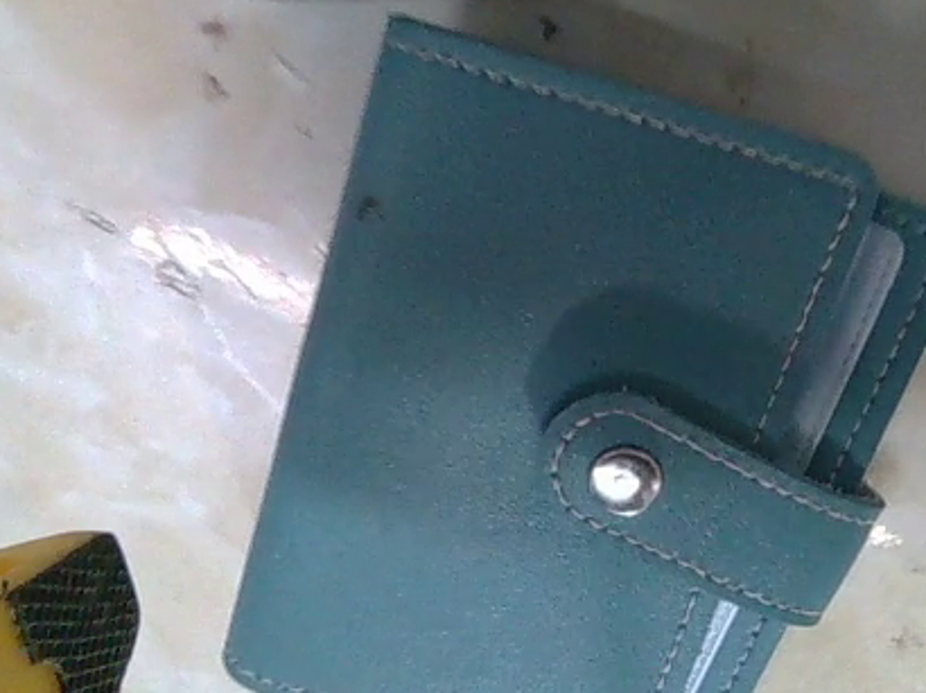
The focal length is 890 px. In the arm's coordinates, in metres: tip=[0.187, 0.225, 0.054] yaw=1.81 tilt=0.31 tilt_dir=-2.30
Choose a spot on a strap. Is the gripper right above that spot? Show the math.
Strap: pixel (708, 481)
Where the gripper would land: (596, 495)
Error right in the picture ≈ 0.014 m
Error up in the picture ≈ 0.003 m
Picture right, in the arm's axes = (cos(yaw), sin(yaw)) = (cos(1.81), sin(1.81)) = (-0.237, 0.972)
Picture up, in the arm's axes = (-sin(yaw), cos(yaw)) = (-0.972, -0.237)
Move = error right × picture right + error up × picture up = 0.014 × (-0.237, 0.972) + 0.003 × (-0.972, -0.237) = (-0.006, 0.013) m
Target = tip + move = (0.187, 0.225) + (-0.006, 0.013) = (0.181, 0.238) m
Distance to move = √((-0.006)² + 0.013²) = 0.014 m
Lined up (within 0.02 m)? 0.014 < 0.02, so yes
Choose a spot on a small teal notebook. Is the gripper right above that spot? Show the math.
Small teal notebook: pixel (561, 436)
Where the gripper would land: (596, 495)
Error right in the picture ≈ -0.004 m
Error up in the picture ≈ 0.007 m
Picture right, in the arm's axes = (cos(yaw), sin(yaw)) = (cos(1.81), sin(1.81)) = (-0.237, 0.972)
Picture up, in the arm's axes = (-sin(yaw), cos(yaw)) = (-0.972, -0.237)
Move = error right × picture right + error up × picture up = -0.004 × (-0.237, 0.972) + 0.007 × (-0.972, -0.237) = (-0.006, -0.006) m
Target = tip + move = (0.187, 0.225) + (-0.006, -0.006) = (0.181, 0.219) m
Distance to move = √((-0.006)² + (-0.006)²) = 0.008 m
Lined up (within 0.02 m)? 0.008 < 0.02, so yes
